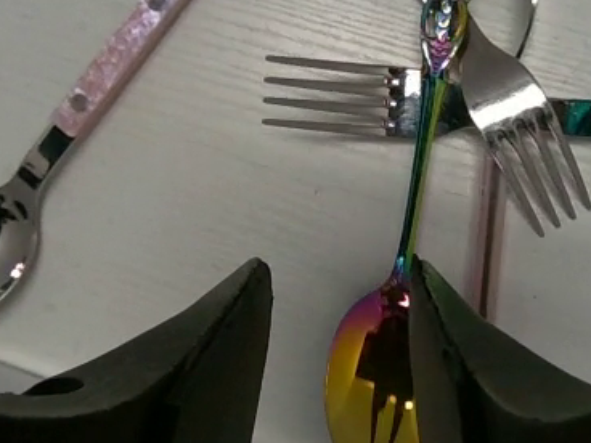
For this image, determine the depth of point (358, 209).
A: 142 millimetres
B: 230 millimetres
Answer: B
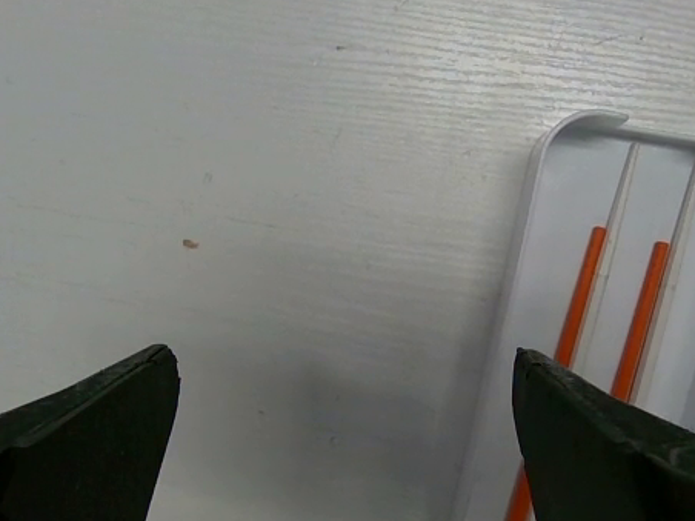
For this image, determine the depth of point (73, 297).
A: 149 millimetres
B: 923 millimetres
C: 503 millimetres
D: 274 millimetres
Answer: D
